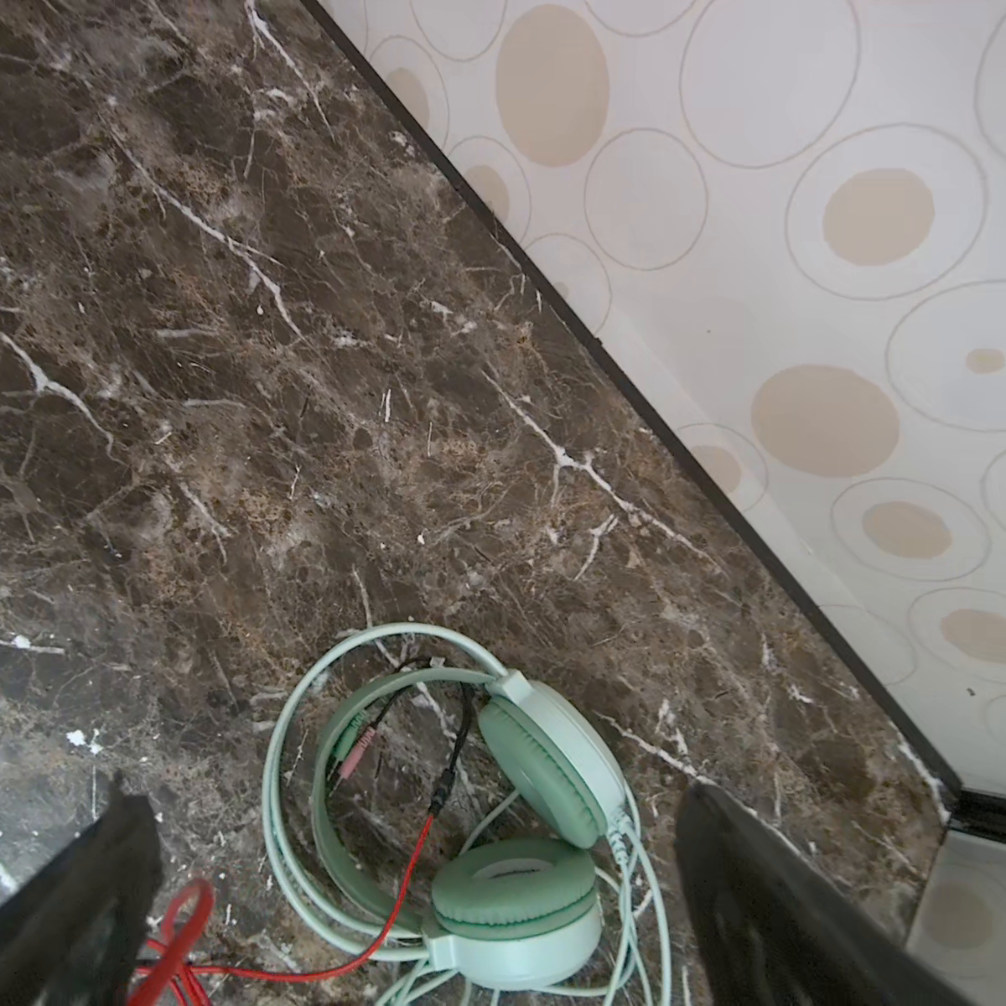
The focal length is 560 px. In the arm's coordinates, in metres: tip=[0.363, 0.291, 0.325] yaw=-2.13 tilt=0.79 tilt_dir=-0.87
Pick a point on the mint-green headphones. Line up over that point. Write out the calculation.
Mint-green headphones: at (509, 927)
Spot straight below the gripper: (282, 707)
Offset right in the picture: about 0.122 m
Offset up in the picture: about -0.106 m
Picture right, in the arm's axes = (cos(yaw), sin(yaw)) = (cos(-2.13), sin(-2.13)) = (-0.531, -0.848)
Picture up, in the arm's axes = (-sin(yaw), cos(yaw)) = (0.848, -0.531)
Move = offset right * picture right + offset up * picture up = 0.122 * (-0.531, -0.848) + (-0.106) * (0.848, -0.531) = (-0.155, -0.047) m
Goal = tip + move = (0.363, 0.291) + (-0.155, -0.047) = (0.208, 0.244) m
Distance to move = sqrt((-0.155)^2 + (-0.047)^2) = 0.162 m
Lined up already (within 0.02 m)? 0.162 >= 0.02, so no
